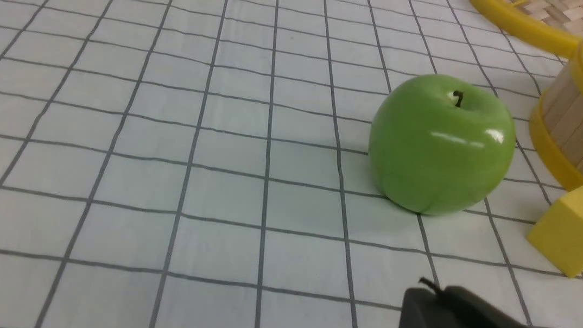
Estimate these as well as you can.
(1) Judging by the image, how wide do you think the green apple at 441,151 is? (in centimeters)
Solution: 7.7 centimeters, roughly.
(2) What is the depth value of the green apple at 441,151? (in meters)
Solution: About 0.262 meters.
